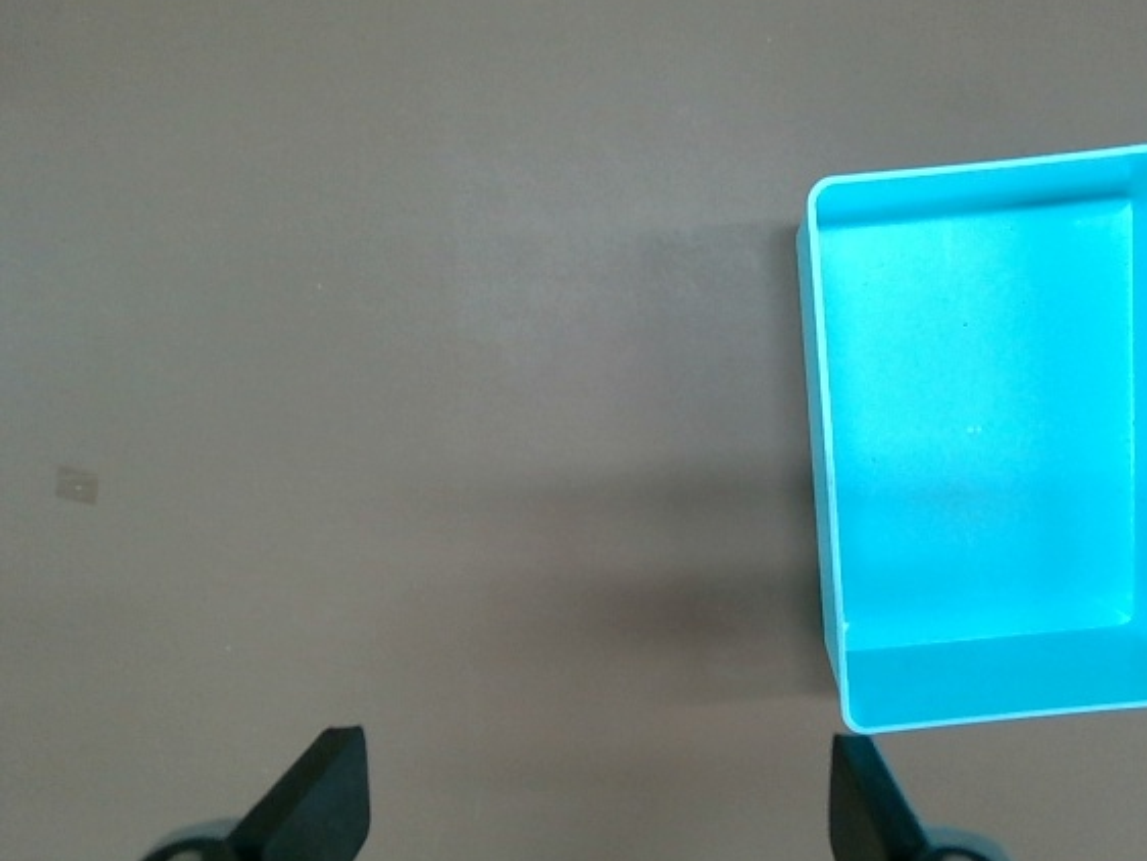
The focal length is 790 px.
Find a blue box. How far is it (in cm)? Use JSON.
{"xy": [1031, 329], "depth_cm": 52.7}
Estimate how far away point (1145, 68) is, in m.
0.502
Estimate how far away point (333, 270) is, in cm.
52.7
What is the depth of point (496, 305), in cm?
52.9
